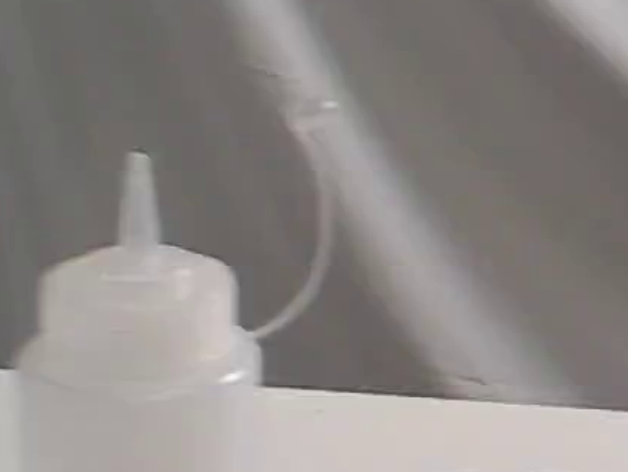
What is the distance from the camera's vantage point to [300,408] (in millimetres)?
662

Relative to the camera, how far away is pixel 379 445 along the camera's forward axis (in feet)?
2.065

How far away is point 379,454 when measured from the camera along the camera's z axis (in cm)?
62.0

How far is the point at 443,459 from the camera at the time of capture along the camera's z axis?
2.031 feet

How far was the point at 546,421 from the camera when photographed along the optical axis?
2.174 ft
